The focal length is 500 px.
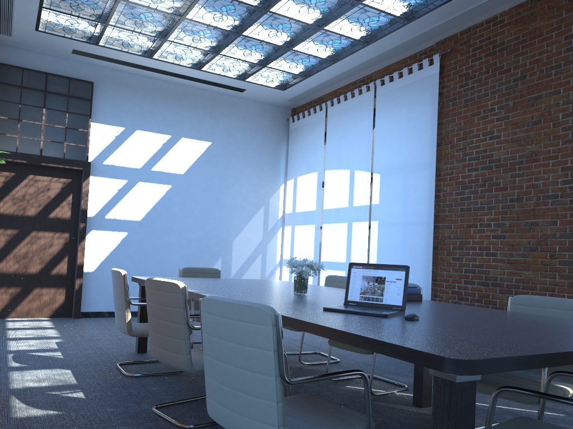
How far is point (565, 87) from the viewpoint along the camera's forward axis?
491 centimetres

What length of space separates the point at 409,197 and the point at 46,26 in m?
5.34

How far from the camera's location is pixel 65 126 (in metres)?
7.60

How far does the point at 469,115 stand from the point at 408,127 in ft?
3.15

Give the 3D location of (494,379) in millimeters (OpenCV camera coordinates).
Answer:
(1300, 910, 3101)

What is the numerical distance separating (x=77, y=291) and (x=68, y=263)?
472mm

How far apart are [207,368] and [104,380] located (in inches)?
92.4

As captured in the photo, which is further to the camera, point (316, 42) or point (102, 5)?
point (316, 42)

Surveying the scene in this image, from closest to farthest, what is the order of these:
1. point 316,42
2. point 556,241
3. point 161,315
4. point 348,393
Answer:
point 161,315 < point 348,393 < point 556,241 < point 316,42

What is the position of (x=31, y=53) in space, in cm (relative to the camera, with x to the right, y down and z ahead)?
(-382, -271, 742)

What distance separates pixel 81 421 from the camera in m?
3.14

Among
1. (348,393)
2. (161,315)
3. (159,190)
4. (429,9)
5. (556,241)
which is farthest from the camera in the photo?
(159,190)

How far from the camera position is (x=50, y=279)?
7555 millimetres

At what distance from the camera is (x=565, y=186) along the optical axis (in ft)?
15.9

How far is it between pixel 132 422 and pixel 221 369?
4.80 feet

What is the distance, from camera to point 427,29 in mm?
6114

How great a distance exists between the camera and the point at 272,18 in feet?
19.9

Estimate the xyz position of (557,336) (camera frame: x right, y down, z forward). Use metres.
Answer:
(1.21, 0.46, 2.21)

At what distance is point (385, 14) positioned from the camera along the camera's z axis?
584 centimetres

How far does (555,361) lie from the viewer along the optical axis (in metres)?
1.77

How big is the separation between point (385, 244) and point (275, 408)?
530cm

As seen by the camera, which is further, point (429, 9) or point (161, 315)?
point (429, 9)

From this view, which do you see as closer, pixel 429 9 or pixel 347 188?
pixel 429 9
